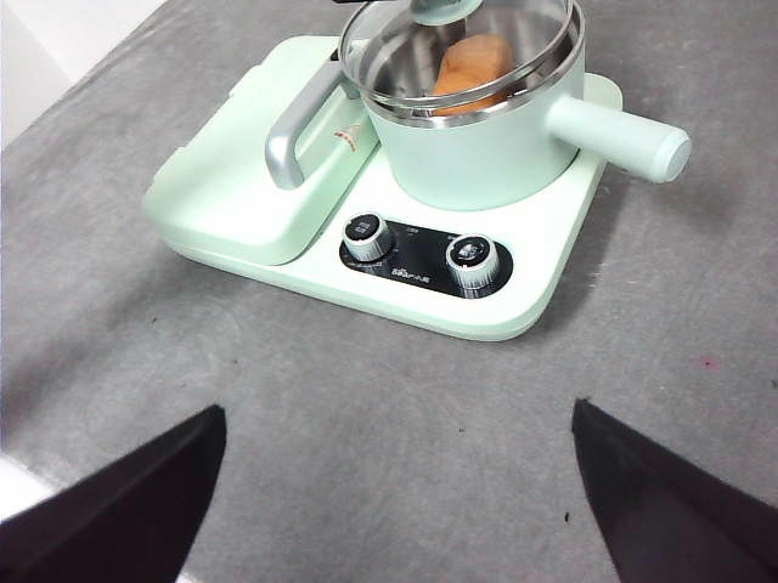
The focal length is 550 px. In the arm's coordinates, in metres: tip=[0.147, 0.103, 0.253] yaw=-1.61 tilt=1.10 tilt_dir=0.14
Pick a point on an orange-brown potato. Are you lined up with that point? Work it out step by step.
Orange-brown potato: at (473, 63)
Where the gripper would land if lowered vertically: below the image
Error right in the image ≈ 0.021 m
Error up in the image ≈ 0.302 m
Image right, in the arm's axes = (cos(yaw), sin(yaw)) = (cos(-1.61), sin(-1.61)) = (-0.039, -0.999)
Image up, in the arm's axes = (-sin(yaw), cos(yaw)) = (0.999, -0.039)
Move = error right × image right + error up × image up = 0.021 × (-0.039, -0.999) + 0.302 × (0.999, -0.039) = (0.301, -0.033) m
Goal = tip + move = (0.147, 0.103) + (0.301, -0.033) = (0.448, 0.070) m
Length of the move = √(0.301² + (-0.033)²) = 0.303 m
Lined up (within 0.02 m)? 0.303 ≥ 0.02, so no
